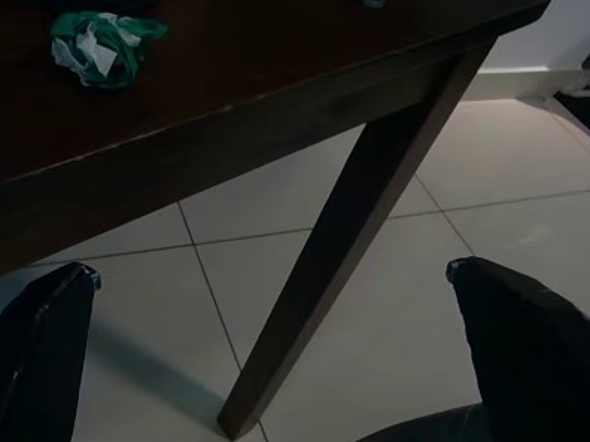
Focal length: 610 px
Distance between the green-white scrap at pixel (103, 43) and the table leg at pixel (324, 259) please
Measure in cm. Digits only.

39.9

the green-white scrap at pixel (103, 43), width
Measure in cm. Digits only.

3.9

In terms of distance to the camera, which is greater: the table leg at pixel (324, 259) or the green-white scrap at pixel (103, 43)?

table leg

